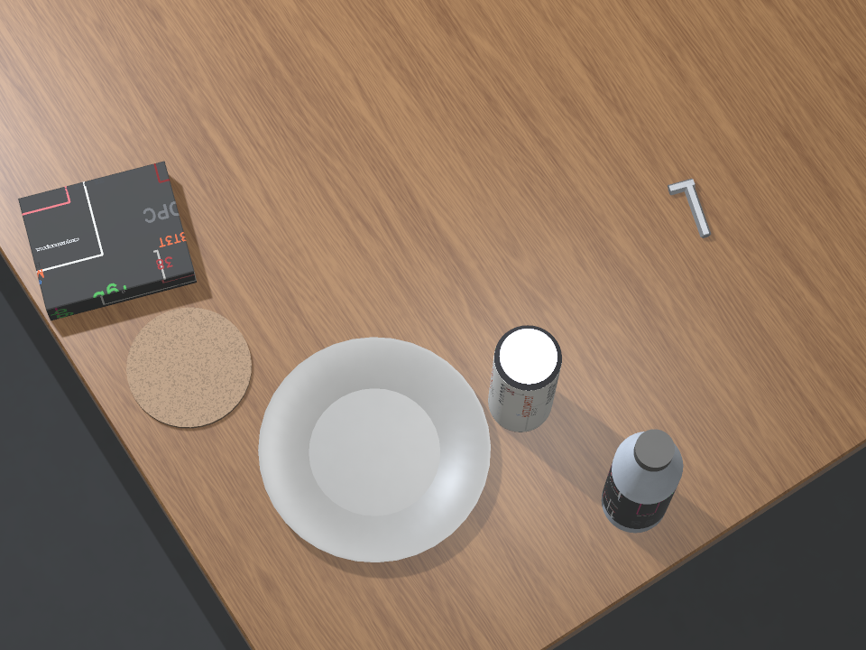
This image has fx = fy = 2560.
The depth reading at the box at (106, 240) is 212 cm.
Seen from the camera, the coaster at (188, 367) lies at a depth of 212 cm.
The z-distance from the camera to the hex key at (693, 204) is 217 cm.
